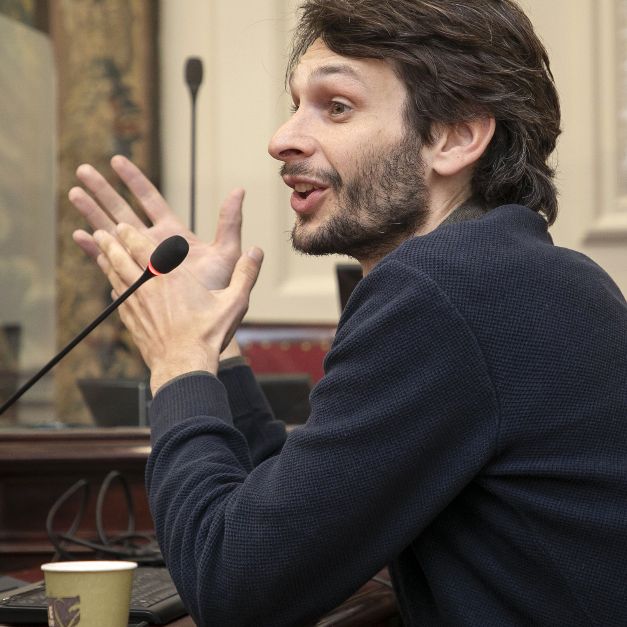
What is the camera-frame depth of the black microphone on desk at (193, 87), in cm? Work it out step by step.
Opposite edges: (193, 56), (193, 232)
Physical size across the view: about 16.2 cm
Size in the image = 232 - 56 = 176 px
Focal length: about 4430 px
Depth = focal length * physical size / size in the image = 4430 * 16.2 / 176 = 407.8 cm
